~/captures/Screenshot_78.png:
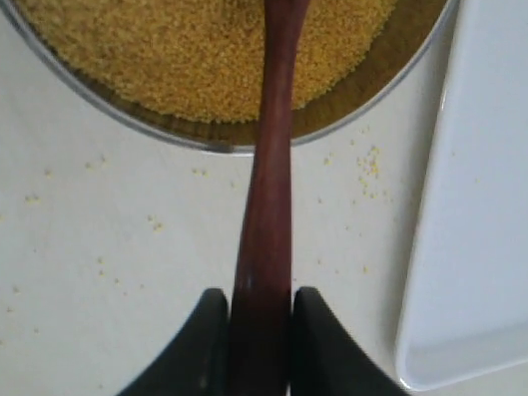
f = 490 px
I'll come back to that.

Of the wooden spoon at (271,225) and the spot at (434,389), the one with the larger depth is the spot at (434,389).
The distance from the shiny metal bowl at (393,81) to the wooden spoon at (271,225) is 7.6 centimeters.
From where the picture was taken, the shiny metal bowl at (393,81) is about 15.5 centimeters away.
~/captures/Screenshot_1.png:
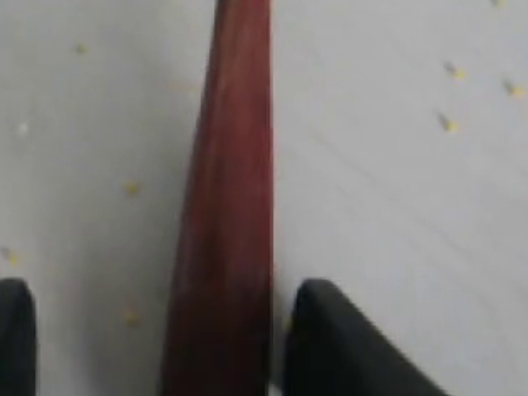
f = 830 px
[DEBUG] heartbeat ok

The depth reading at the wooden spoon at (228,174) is 12.1 centimeters.
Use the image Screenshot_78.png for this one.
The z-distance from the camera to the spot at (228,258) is 22.7 centimeters.
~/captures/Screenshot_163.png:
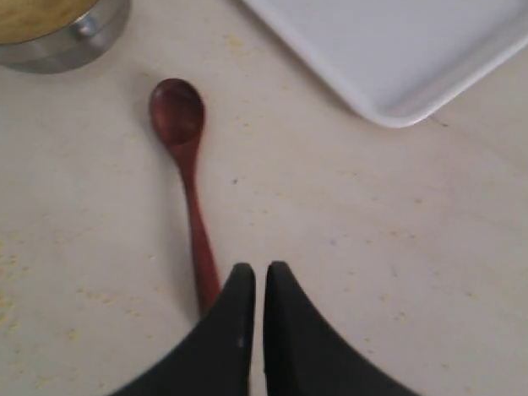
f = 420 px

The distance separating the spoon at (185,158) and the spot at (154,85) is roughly 7.4 centimeters.
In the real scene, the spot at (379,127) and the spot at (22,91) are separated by 27.5 centimeters, point to point.
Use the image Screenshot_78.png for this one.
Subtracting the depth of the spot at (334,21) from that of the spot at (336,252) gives 9.2 centimeters.
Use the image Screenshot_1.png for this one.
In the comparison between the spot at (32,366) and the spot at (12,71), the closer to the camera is the spot at (32,366).
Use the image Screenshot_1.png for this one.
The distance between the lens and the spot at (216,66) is 12.6 centimeters.
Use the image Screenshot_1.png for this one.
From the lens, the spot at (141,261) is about 13.1 centimeters away.
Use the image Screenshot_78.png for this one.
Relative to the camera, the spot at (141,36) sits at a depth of 13.5 centimeters.
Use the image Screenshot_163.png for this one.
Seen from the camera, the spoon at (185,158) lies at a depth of 28.8 centimeters.
